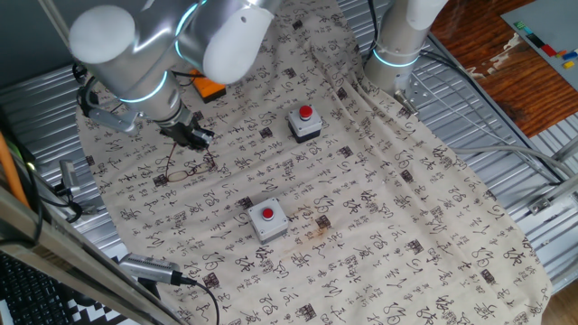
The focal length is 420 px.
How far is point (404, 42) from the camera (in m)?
1.006
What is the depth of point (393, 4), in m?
0.956
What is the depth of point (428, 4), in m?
0.896
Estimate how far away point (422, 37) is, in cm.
100.8
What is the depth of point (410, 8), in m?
0.903
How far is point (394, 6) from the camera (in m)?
0.954
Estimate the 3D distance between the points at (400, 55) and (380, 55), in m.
0.053
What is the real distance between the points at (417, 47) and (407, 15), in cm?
12.5
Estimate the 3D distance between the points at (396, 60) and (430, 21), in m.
0.129
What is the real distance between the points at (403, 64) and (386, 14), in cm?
14.1
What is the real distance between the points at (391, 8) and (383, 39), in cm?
8.3
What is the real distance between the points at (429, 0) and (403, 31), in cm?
10.2
